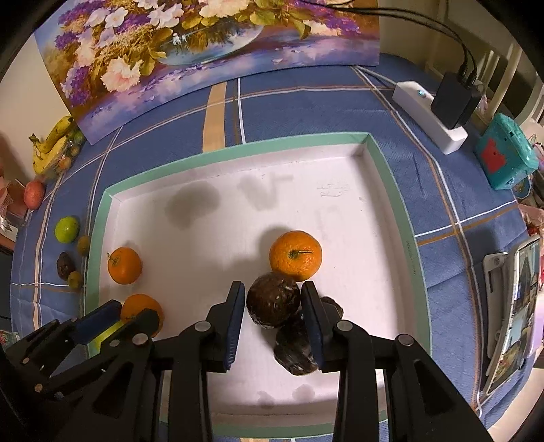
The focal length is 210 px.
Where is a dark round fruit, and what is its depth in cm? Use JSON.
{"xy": [273, 299], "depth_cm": 10.4}
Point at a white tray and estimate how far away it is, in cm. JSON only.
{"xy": [381, 163], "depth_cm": 15.1}
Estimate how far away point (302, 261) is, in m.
0.130
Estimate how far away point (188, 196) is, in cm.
19.3
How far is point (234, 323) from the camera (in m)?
0.083
